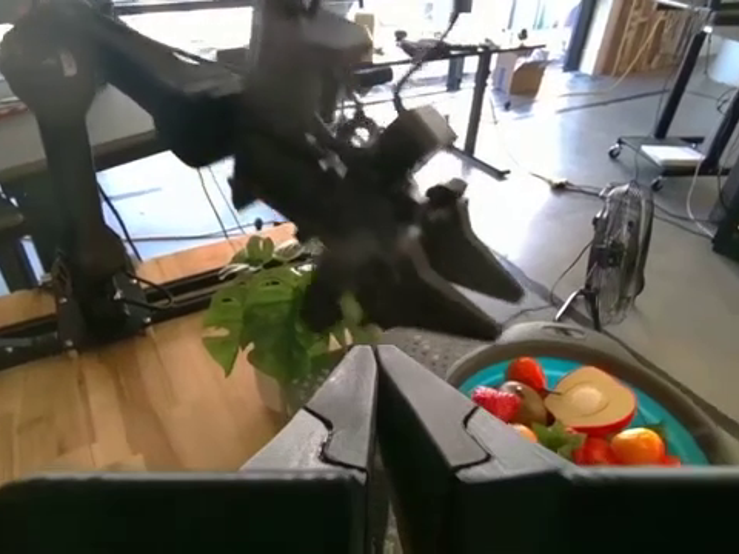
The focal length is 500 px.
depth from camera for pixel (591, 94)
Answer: ~461.2cm
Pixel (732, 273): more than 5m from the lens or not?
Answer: no
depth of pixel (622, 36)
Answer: ~480.4cm
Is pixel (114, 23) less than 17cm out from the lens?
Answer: no
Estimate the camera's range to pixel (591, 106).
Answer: ~442.2cm
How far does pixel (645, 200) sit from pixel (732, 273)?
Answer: ~93.8cm
